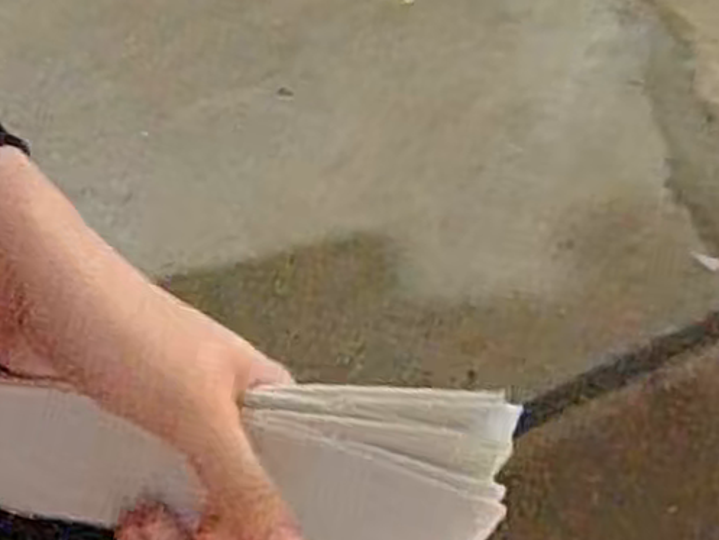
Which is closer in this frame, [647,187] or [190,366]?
[190,366]

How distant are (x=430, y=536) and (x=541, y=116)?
3.263ft

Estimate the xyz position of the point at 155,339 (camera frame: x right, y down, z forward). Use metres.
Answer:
(-0.063, 0.021, 0.324)

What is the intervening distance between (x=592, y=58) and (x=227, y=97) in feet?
1.40

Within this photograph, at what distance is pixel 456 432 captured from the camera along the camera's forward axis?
30.6cm

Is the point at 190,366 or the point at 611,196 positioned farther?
the point at 611,196

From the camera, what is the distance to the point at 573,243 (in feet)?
3.95

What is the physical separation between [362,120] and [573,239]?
0.28 metres

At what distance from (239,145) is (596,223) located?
0.41m

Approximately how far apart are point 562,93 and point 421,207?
21.7 cm

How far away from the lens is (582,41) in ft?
4.20

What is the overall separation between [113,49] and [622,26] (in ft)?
1.96

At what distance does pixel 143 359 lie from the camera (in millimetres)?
321

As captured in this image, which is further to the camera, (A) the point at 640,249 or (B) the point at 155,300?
(A) the point at 640,249

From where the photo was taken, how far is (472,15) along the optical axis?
51.31 inches

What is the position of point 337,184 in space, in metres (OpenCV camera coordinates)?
(-0.026, -0.098, 1.227)

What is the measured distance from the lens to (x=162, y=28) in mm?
1280

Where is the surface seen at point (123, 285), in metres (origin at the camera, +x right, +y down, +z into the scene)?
(-0.074, 0.005, 0.330)

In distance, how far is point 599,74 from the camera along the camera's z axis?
1267 mm

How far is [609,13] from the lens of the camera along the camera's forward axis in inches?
50.54

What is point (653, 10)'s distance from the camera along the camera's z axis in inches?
50.13
